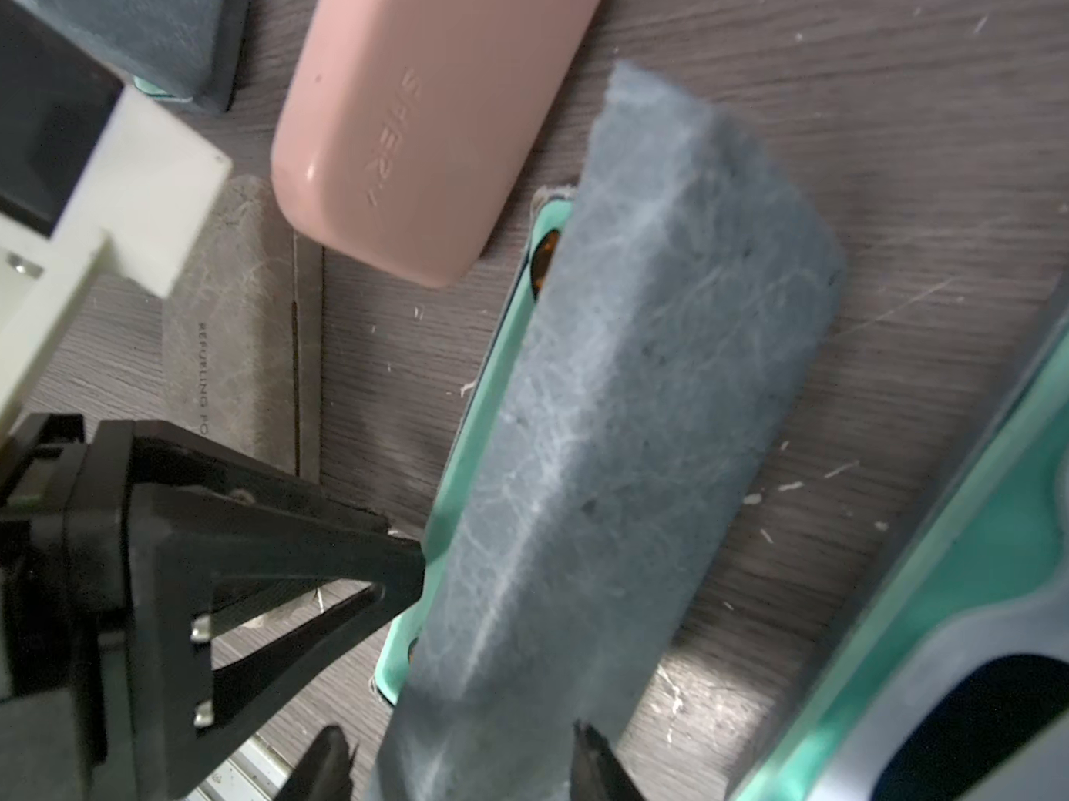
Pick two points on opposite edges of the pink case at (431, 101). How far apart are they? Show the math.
Physical size ≈ 6.6 cm
Opposite edges: (305, 44), (530, 147)
Size in the image = √((530 − 305)² + (147 − 44)²) = 247 px
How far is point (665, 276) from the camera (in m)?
0.067
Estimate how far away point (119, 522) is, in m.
0.100
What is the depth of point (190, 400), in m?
0.206
